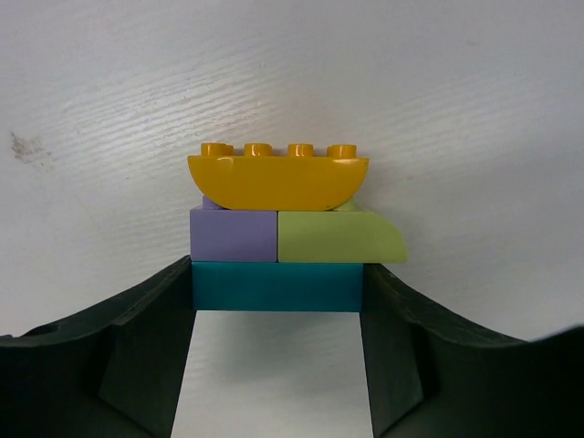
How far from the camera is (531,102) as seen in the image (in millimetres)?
145

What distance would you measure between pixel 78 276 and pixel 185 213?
6.3cm

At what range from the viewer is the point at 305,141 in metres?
0.153

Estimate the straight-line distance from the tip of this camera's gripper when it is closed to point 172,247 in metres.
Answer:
0.052

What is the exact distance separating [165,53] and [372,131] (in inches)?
3.71

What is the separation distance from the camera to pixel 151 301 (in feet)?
0.321

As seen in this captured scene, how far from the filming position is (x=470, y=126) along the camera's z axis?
148mm

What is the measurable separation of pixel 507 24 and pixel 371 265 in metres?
0.111

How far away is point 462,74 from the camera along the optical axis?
145 millimetres

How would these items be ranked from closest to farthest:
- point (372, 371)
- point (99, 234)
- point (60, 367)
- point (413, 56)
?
1. point (60, 367)
2. point (372, 371)
3. point (413, 56)
4. point (99, 234)

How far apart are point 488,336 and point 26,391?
0.082m

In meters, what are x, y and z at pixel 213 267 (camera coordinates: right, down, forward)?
(-0.027, 0.016, 0.129)

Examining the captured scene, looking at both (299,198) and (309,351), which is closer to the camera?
(299,198)

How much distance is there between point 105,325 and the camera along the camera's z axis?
0.259 feet

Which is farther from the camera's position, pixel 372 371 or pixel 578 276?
pixel 578 276

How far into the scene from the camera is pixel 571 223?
15.3cm

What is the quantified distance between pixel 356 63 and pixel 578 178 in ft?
0.347

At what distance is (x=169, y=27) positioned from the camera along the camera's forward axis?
0.149 meters

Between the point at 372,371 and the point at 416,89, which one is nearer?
the point at 372,371

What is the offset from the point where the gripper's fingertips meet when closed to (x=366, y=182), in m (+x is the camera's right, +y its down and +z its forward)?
(0.039, -0.035, 0.006)

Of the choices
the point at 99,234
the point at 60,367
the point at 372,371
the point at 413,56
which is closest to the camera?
the point at 60,367

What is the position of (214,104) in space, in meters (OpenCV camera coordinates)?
(-0.031, -0.052, 0.153)

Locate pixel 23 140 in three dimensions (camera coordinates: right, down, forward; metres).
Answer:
(-0.121, -0.038, 0.161)

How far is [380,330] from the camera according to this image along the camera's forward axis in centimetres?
10.2

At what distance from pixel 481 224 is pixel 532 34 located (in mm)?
78

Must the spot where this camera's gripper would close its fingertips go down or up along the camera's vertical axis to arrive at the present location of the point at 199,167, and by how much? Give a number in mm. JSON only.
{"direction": "up", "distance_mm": 37}

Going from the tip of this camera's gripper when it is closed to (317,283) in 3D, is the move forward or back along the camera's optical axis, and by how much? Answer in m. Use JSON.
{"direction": "back", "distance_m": 0.020}
